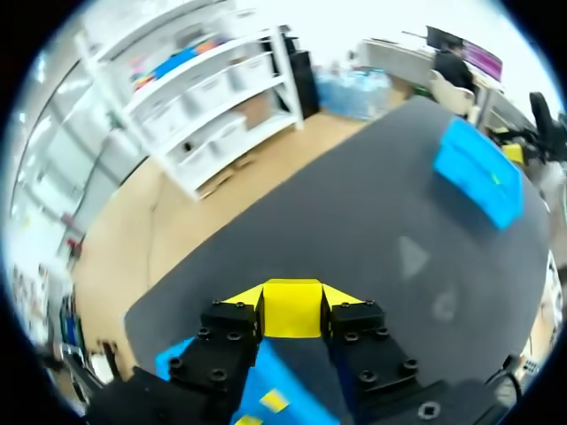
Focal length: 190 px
- In terms of depth, which comes first from the camera: the point at x=304, y=69 or the point at x=288, y=127?
= point at x=304, y=69
- the point at x=303, y=125 vs the point at x=236, y=107, which is further away
= point at x=303, y=125
- Is a yellow cube in the frame?
= Yes
